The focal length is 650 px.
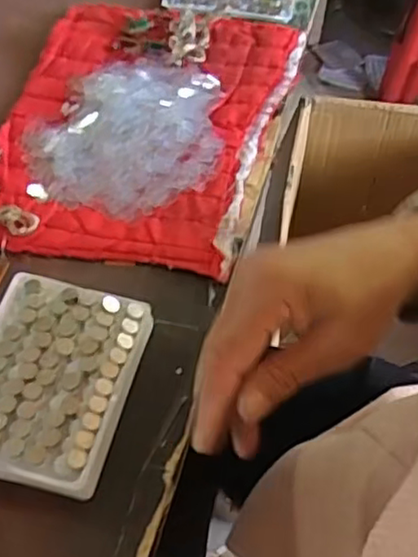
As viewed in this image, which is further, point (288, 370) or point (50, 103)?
point (50, 103)

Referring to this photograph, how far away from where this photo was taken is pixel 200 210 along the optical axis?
51.6 centimetres

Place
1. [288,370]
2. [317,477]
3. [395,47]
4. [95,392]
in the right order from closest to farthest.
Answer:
[288,370], [95,392], [317,477], [395,47]

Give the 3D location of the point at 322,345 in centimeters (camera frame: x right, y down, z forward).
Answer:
(5.3, 3.2, 30.2)

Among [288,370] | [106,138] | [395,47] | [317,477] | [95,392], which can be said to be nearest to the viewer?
[288,370]

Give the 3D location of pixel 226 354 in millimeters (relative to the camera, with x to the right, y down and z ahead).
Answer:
(8, 36, 300)

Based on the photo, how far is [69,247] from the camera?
1.613 feet

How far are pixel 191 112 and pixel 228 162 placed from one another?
0.204 feet

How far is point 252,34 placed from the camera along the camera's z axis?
2.130 feet

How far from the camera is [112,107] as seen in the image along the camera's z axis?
560 millimetres

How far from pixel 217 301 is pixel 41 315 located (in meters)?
0.12

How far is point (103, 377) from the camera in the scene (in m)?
0.40

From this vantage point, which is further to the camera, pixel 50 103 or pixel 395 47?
pixel 395 47

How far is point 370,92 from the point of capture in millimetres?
1839

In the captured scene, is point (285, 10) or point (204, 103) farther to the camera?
point (285, 10)

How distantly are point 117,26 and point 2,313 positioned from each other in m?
0.33

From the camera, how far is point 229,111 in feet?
1.88

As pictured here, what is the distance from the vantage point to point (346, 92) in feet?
5.87

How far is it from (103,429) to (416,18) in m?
1.37

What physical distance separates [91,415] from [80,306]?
0.08 metres

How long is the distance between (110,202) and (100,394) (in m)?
0.18

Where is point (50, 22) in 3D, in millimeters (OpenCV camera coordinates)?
(-159, -254, 677)

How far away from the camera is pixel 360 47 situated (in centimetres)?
184.5
